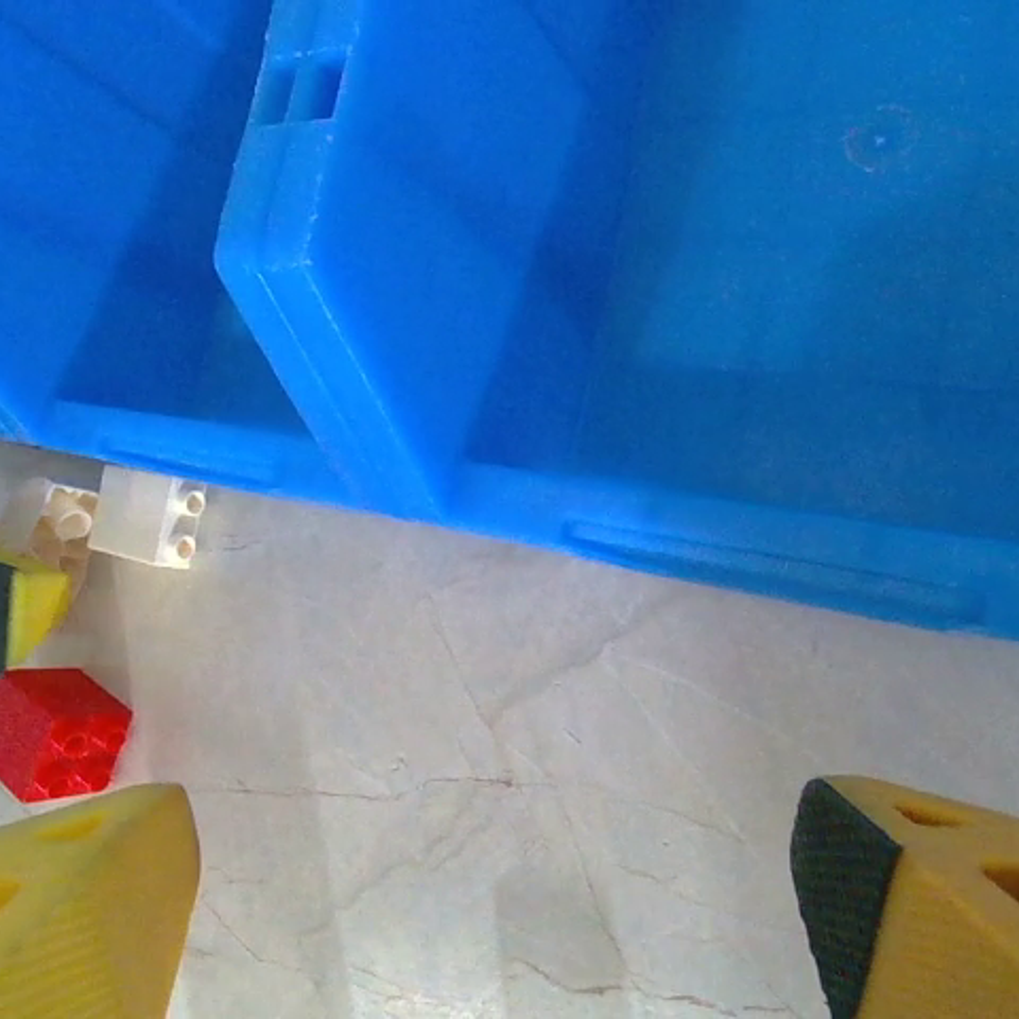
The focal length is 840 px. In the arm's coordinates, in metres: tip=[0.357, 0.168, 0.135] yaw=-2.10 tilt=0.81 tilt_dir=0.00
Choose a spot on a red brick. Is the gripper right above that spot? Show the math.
Red brick: at (52, 733)
Spot straight below the gripper: (731, 755)
Error right in the picture: about -0.216 m
Error up in the picture: about 0.002 m
Picture right, in the arm's axes = (cos(yaw), sin(yaw)) = (cos(-2.10), sin(-2.10)) = (-0.505, -0.863)
Picture up, in the arm's axes = (-sin(yaw), cos(yaw)) = (0.863, -0.505)
Move = error right * picture right + error up * picture up = -0.216 * (-0.505, -0.863) + 0.002 * (0.863, -0.505) = (0.111, 0.185) m
Target = tip + move = (0.357, 0.168) + (0.111, 0.185) = (0.468, 0.353) m
Length of the move = sqrt(0.111^2 + 0.185^2) = 0.216 m
Lined up (within 0.02 m)? 0.216 >= 0.02, so no
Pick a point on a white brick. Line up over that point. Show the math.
White brick: at (147, 519)
Spot straight below the gripper: (731, 755)
Error right in the picture: about -0.192 m
Error up in the picture: about 0.075 m
Picture right, in the arm's axes = (cos(yaw), sin(yaw)) = (cos(-2.10), sin(-2.10)) = (-0.505, -0.863)
Picture up, in the arm's axes = (-sin(yaw), cos(yaw)) = (0.863, -0.505)
Move = error right * picture right + error up * picture up = -0.192 * (-0.505, -0.863) + 0.075 * (0.863, -0.505) = (0.162, 0.128) m
Target = tip + move = (0.357, 0.168) + (0.162, 0.128) = (0.519, 0.296) m
Length of the move = sqrt(0.162^2 + 0.128^2) = 0.206 m
Lined up before the move (within 0.02 m)? 0.206 >= 0.02, so no
